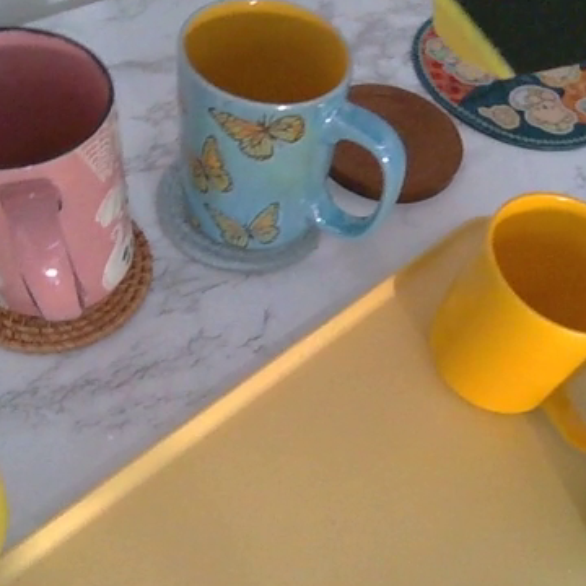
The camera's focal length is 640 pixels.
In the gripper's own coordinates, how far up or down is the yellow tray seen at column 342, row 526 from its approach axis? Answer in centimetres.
down 17.6
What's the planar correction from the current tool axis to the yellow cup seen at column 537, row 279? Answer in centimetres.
right 11.8, then down 9.6
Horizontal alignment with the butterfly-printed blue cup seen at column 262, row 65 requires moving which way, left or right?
left
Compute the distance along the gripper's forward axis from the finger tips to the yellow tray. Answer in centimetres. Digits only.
14.2
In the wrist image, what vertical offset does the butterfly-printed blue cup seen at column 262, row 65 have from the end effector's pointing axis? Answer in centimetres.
up 0.7
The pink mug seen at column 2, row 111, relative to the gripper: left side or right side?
left
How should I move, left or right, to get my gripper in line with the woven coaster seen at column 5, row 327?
left
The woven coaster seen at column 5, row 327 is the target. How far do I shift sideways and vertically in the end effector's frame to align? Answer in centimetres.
left 16.9, then down 10.9
